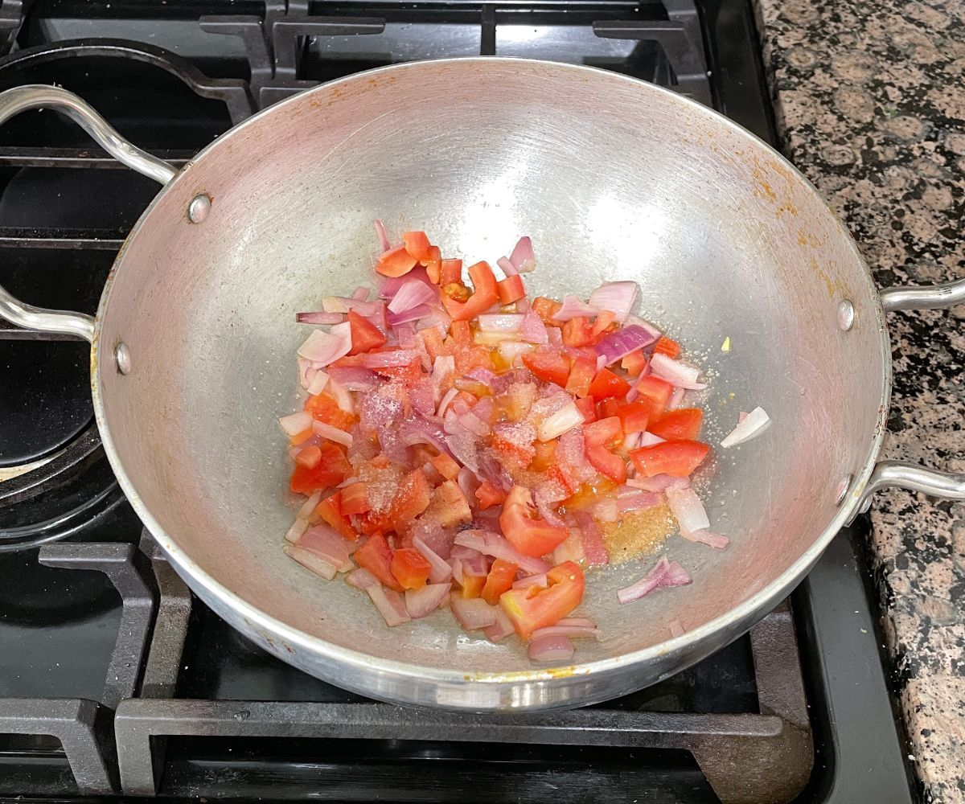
From one end to the other, the chopped onion @ <655, 580> is roughly 2.7 centimetres.
To grasp the chopped tomato @ <670, 458>, the gripper must open about 1.4 centimetres.
From one end to the other, the chopped tomato @ <670, 458> is roughly 3.0 centimetres.
At its longest, the diced red onion @ <500, 550> measures roughly 3.7 centimetres.
The diced red onion @ <500, 550> is at a depth of 51.7 centimetres.
